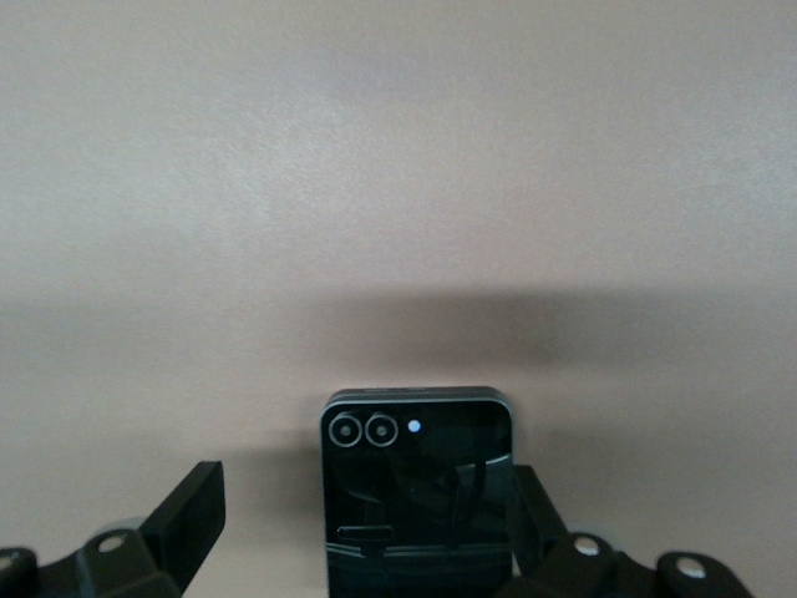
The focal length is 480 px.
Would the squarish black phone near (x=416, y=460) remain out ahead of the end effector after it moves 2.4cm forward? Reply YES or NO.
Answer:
NO
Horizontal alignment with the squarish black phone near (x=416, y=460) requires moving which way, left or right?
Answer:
right
